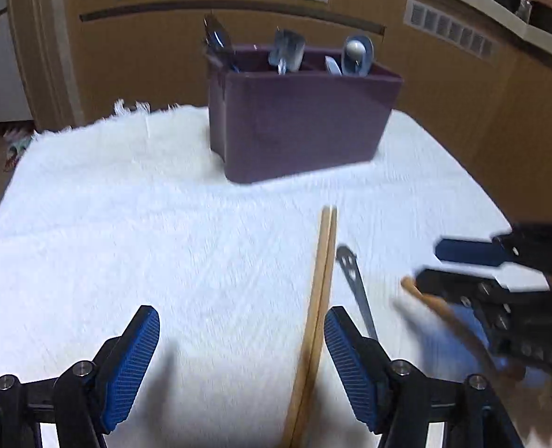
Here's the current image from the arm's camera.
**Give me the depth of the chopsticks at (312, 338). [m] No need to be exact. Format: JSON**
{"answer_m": 0.17}

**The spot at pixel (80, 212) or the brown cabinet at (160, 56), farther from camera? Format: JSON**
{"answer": "brown cabinet at (160, 56)"}

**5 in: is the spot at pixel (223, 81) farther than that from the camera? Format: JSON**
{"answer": true}

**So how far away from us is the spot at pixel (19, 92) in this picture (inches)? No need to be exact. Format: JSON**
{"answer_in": 36}

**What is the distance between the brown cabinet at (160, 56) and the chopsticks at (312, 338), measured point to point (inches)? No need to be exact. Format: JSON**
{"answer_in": 33}

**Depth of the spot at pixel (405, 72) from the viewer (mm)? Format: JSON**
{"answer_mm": 646}

